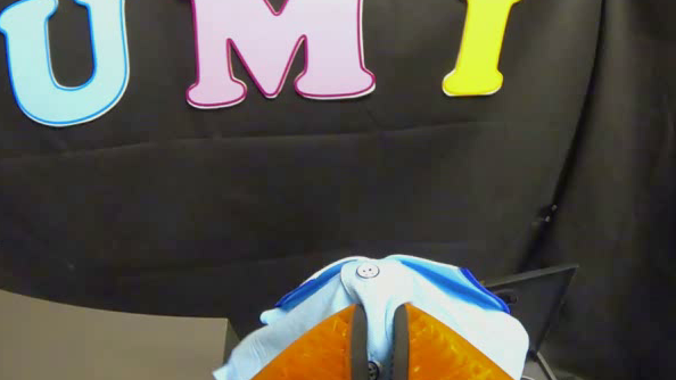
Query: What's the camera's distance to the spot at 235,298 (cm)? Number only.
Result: 91.2
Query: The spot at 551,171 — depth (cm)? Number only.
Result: 88.1
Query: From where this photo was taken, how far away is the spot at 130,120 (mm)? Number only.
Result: 640
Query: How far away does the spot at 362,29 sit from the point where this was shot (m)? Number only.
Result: 0.632
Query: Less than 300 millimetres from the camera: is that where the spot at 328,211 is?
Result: No
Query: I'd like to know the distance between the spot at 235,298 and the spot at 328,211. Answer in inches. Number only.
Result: 14.9
